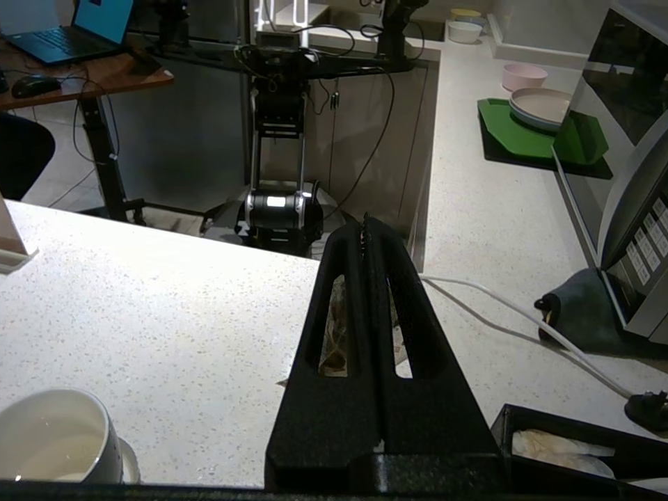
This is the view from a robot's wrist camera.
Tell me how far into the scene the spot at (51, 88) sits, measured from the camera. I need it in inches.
45.0 inches

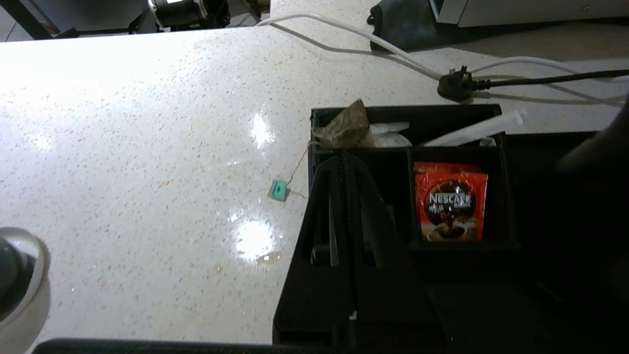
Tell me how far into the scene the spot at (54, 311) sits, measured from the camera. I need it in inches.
11.6 inches

